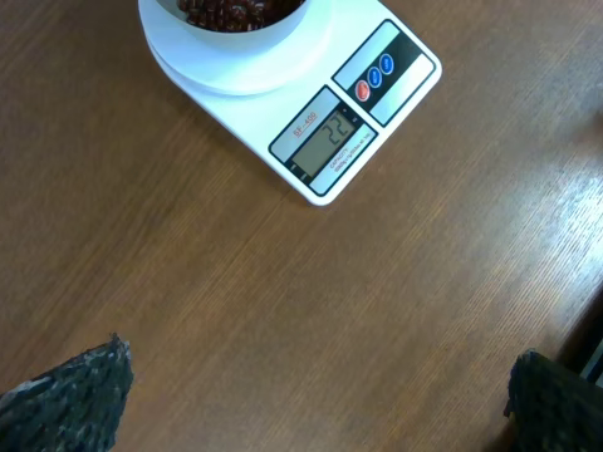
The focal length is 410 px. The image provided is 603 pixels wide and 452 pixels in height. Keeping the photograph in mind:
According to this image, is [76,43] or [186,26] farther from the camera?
[76,43]

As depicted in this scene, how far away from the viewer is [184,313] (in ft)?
1.039

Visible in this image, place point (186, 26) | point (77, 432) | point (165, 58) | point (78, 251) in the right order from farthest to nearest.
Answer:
point (78, 251) > point (165, 58) > point (186, 26) > point (77, 432)

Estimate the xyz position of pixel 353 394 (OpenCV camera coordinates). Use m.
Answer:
(0.040, 0.130, 0.310)

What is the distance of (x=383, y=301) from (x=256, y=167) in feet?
0.477

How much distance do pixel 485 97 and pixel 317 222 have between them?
0.175m

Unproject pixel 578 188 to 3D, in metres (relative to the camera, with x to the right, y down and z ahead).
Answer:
(0.230, -0.031, 0.322)

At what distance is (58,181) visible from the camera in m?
0.328

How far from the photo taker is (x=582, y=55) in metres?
0.331

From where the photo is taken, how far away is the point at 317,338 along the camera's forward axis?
31.4cm

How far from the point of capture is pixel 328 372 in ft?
1.021

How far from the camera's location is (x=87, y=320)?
0.317 m

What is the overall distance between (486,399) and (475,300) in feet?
0.254

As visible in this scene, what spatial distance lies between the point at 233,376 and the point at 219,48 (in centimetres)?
23.7

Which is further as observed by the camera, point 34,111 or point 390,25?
point 34,111

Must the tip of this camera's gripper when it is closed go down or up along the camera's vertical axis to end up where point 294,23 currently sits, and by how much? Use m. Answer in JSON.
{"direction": "up", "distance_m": 0.168}

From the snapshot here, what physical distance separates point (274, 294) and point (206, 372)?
0.077 meters

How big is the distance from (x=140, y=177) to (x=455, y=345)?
0.280m

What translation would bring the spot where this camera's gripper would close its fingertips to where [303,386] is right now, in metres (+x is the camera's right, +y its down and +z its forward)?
(-0.003, 0.088, 0.216)

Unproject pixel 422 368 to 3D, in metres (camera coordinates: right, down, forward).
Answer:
(0.094, 0.111, 0.311)

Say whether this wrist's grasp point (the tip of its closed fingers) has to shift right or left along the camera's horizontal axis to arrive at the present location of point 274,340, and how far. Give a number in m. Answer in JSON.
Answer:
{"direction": "left", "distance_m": 0.025}

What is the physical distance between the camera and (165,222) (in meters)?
0.323

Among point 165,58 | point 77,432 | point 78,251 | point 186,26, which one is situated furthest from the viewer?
point 78,251

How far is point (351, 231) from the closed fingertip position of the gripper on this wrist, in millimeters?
230

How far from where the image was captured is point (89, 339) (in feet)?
1.037

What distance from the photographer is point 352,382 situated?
31.0cm

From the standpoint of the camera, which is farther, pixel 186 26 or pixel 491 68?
pixel 491 68
